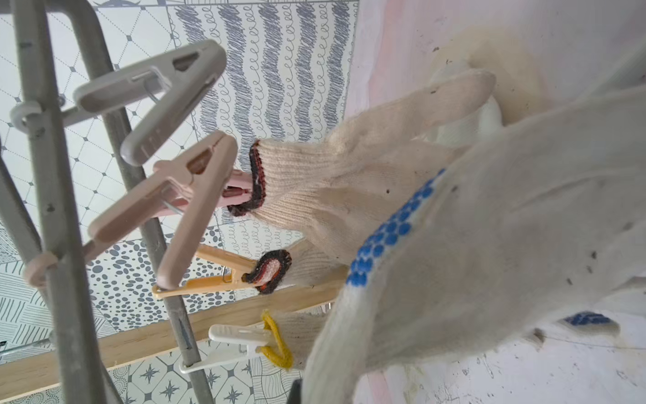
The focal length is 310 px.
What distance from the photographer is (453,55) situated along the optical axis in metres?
0.295

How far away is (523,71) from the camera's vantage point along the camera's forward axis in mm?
233

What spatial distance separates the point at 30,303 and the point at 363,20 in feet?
2.931

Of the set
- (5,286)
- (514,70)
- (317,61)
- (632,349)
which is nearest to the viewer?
(632,349)

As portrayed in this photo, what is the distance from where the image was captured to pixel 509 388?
0.933ft

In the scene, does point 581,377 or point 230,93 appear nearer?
point 581,377

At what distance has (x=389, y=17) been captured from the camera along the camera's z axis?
1.263ft

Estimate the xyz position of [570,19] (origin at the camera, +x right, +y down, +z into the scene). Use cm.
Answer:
(15.1, -10.4, 20.1)

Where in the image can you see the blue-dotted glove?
[492,234]

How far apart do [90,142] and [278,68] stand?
1.073ft

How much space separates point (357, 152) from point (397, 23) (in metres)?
0.275

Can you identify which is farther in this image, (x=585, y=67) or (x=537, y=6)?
(x=537, y=6)

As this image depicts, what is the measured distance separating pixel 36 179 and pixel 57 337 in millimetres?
53

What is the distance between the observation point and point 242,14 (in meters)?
0.444

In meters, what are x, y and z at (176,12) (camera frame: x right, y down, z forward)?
(-0.198, -0.237, 0.416)

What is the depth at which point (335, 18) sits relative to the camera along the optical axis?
49.0 cm

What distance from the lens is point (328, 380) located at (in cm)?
7.3

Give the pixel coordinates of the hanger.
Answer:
(62, 283)

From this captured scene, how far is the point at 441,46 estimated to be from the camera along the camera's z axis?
30.8cm
